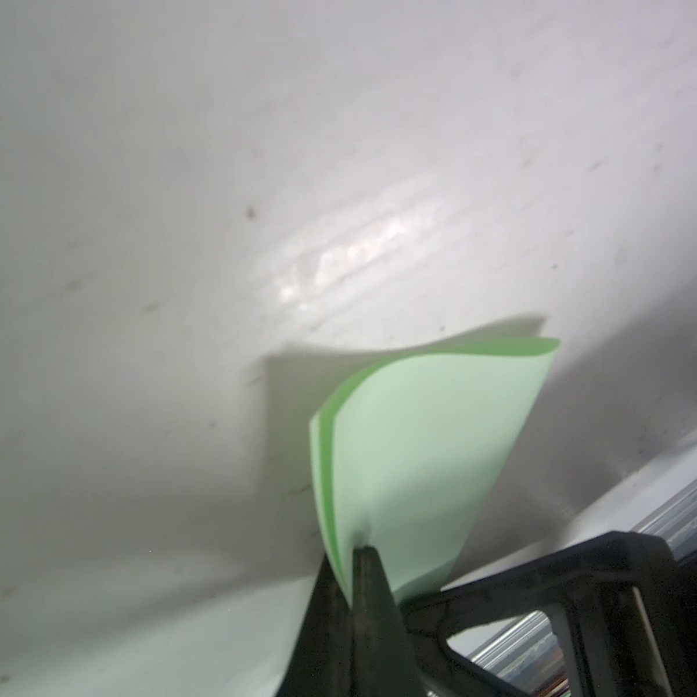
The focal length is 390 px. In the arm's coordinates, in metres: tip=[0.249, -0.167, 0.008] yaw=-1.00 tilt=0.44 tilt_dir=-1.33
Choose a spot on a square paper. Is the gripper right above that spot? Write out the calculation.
Square paper: pixel (433, 445)
Spot straight below the gripper: (349, 546)
Offset right in the picture ~ 0.020 m
Offset up in the picture ~ 0.026 m
Picture right, in the arm's axes = (cos(yaw), sin(yaw)) = (cos(-1.00), sin(-1.00)) = (0.540, -0.841)
Picture up, in the arm's axes = (-sin(yaw), cos(yaw)) = (0.841, 0.540)
Move = offset right * picture right + offset up * picture up = 0.020 * (0.540, -0.841) + 0.026 * (0.841, 0.540) = (0.033, -0.003) m
New position = tip + move = (0.249, -0.167) + (0.033, -0.003) = (0.282, -0.170) m
Length of the move = sqrt(0.033**2 + (-0.003)**2) = 0.033 m
Lined up (within 0.02 m)? 0.033 >= 0.02, so no
